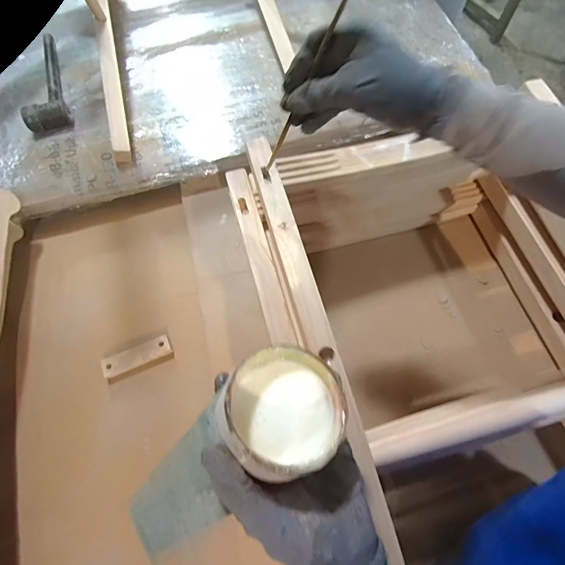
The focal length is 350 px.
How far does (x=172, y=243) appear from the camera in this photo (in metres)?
0.688

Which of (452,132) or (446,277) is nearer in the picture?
(452,132)

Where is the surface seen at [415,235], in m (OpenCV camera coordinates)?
(0.246, -0.087, 0.656)

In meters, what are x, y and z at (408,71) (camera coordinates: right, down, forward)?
(0.095, -0.159, 0.266)

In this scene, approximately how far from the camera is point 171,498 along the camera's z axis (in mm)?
219

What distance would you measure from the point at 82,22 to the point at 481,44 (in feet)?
6.580

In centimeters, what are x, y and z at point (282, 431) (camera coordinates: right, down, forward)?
(0.0, 10.3, 24.3)

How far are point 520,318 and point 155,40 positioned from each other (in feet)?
3.292

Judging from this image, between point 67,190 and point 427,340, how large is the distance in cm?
72.4

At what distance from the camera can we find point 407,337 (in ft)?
1.934

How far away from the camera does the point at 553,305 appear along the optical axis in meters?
0.543

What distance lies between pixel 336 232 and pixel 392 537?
43.3 centimetres

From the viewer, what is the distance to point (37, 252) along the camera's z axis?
28.17 inches

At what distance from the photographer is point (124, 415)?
56.5 cm

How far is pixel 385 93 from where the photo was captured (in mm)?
272

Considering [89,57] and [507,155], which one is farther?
[89,57]

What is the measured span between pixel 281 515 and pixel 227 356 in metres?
0.389

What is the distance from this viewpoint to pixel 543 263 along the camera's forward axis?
537 mm

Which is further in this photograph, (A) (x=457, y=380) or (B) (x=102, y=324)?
(B) (x=102, y=324)

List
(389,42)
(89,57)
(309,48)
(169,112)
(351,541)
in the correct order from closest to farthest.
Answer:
(351,541), (389,42), (309,48), (169,112), (89,57)

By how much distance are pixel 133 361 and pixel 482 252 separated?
0.644 m

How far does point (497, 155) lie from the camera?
28.3 centimetres

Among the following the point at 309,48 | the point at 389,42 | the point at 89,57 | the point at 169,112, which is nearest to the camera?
the point at 389,42
